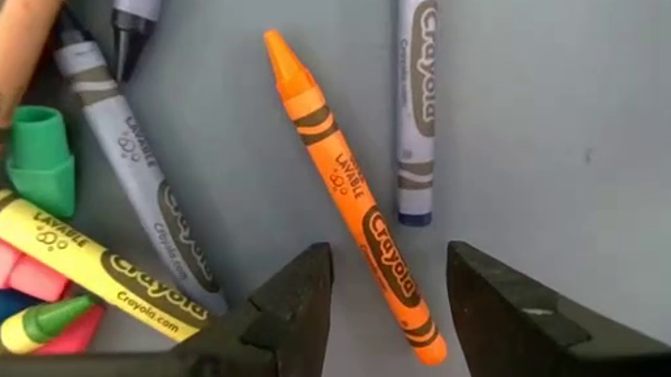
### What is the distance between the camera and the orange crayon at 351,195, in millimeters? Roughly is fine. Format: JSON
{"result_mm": 96}

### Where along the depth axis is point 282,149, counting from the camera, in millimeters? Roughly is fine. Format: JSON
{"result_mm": 99}

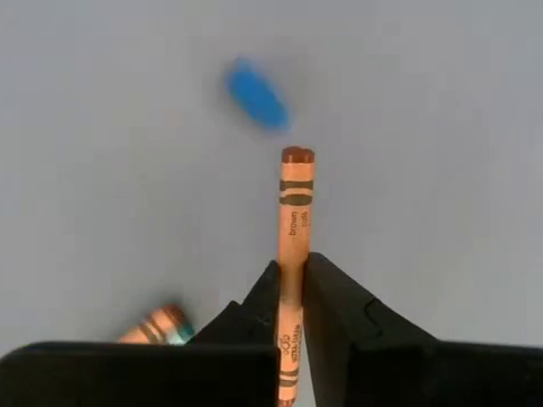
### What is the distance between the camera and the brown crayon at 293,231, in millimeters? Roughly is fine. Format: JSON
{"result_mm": 95}

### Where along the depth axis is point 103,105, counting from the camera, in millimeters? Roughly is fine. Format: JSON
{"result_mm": 119}

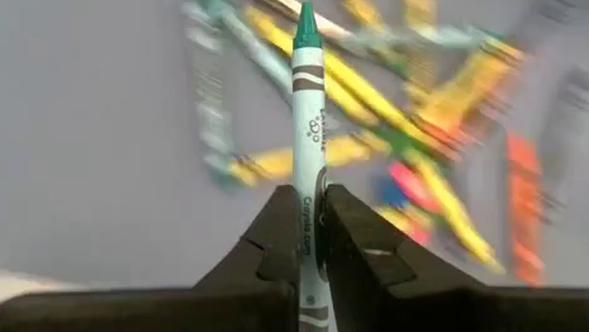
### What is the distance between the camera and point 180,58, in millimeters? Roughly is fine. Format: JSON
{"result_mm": 192}

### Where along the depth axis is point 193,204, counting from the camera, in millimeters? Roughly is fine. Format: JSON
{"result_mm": 206}

